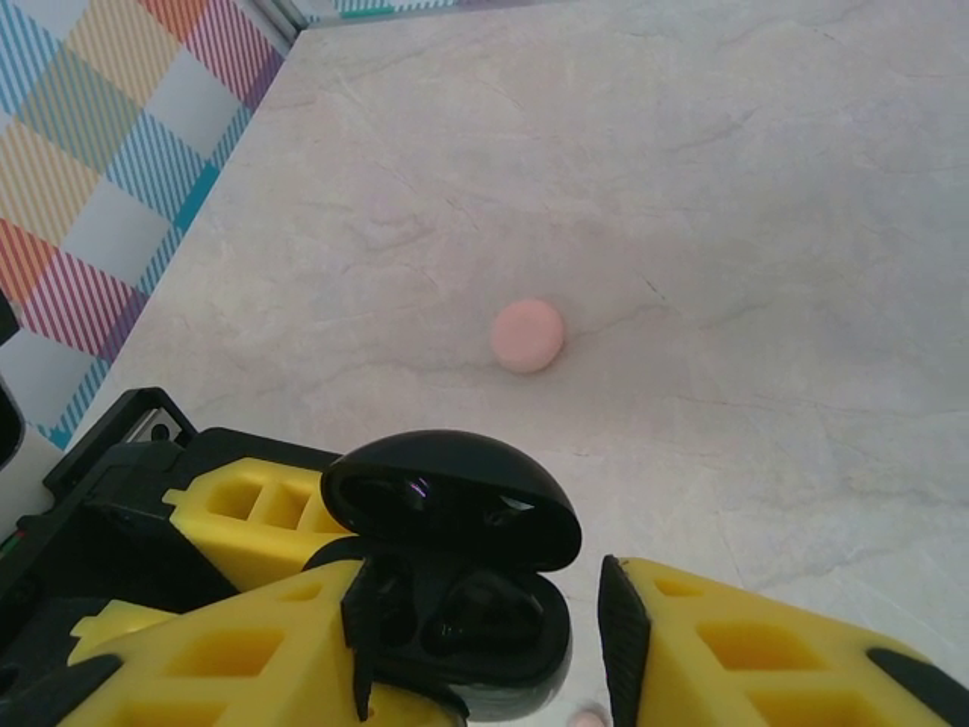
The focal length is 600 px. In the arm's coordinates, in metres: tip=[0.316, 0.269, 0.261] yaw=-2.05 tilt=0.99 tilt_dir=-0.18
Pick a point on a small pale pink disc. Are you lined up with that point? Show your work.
Small pale pink disc: at (527, 336)
Spot straight below the gripper: (499, 593)
Gap right in the image ≈ -0.069 m (as if seen from straight overhead; perspective puts the point's pixel right of the landing spot)
Gap up in the image ≈ 0.177 m
Image right, in the arm's axes = (cos(yaw), sin(yaw)) = (cos(-2.05), sin(-2.05)) = (-0.461, -0.887)
Image up, in the arm's axes = (-sin(yaw), cos(yaw)) = (0.887, -0.461)
Move = gap right × image right + gap up × image up = -0.069 × (-0.461, -0.887) + 0.177 × (0.887, -0.461) = (0.189, -0.020) m
Goal = tip + move = (0.316, 0.269) + (0.189, -0.020) = (0.505, 0.249) m
Distance to move = √(0.189² + (-0.020)²) = 0.190 m
Lined up (within 0.02 m)? 0.190 ≥ 0.02, so no
